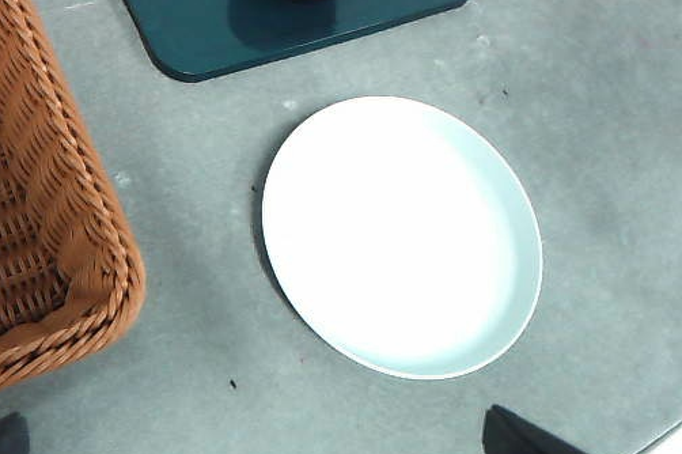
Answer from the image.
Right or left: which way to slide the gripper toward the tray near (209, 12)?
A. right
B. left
B. left
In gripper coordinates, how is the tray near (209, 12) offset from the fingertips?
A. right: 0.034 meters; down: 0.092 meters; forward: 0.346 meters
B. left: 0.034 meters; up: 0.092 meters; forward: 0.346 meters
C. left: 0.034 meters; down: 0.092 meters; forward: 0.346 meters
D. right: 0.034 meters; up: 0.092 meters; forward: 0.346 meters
B. left: 0.034 meters; up: 0.092 meters; forward: 0.346 meters
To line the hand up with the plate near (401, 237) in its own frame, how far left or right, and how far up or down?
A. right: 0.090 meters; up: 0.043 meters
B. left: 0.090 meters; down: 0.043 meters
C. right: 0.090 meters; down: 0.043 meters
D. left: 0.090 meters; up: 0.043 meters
C. right: 0.090 meters; down: 0.043 meters
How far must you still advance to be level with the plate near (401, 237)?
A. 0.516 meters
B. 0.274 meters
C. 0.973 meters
B. 0.274 meters
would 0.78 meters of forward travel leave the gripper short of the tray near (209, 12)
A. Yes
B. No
B. No
